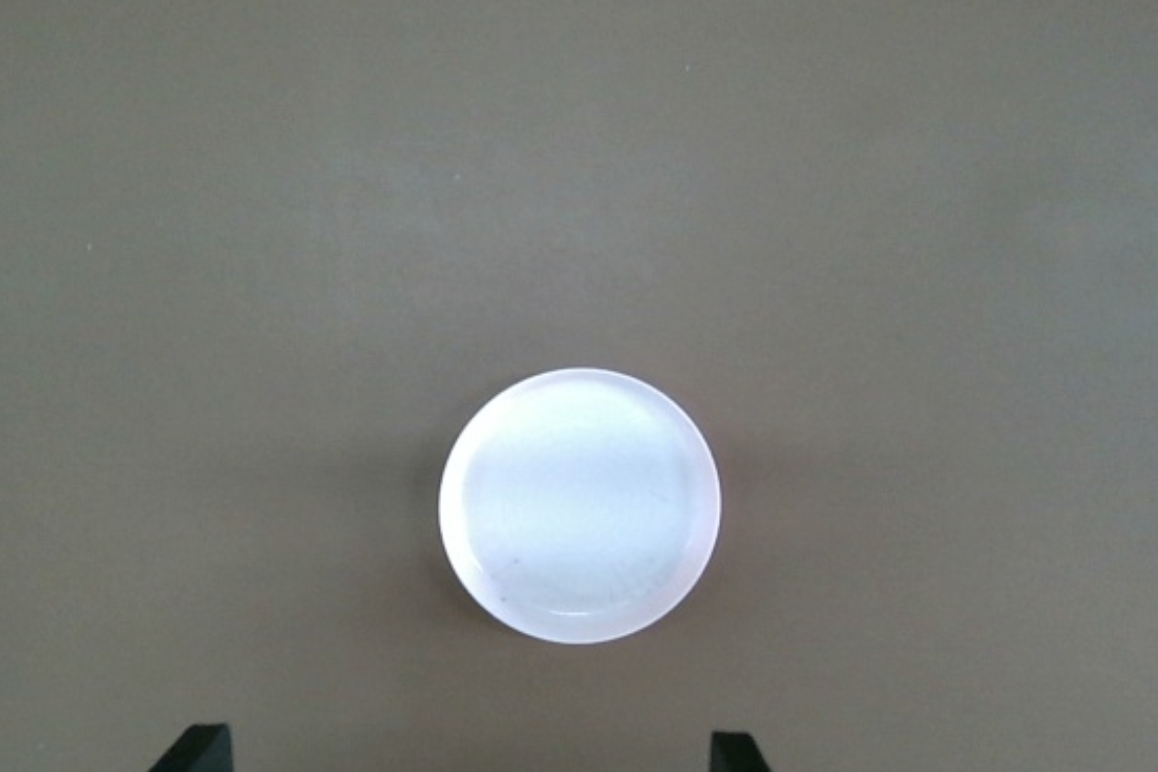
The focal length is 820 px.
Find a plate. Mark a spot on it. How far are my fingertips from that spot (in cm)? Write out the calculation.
Where the fingertips would meet: at (478, 749), depth ≈ 16.4 cm
Plate: at (580, 498), depth ≈ 54.5 cm
Forward = object depth − fingertip depth = 54.5 − 16.4 = 38.1 cm
Right of the fingertips ≈ 4.3 cm
Down from the fingertips ≈ -3.0 cm
Total distance = √(forward² + right² + down²) = √(38.1² + 4.3² + (-3.0)²) = 38.5 cm
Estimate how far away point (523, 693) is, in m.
0.570
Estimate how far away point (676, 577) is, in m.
0.546
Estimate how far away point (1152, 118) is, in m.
0.512
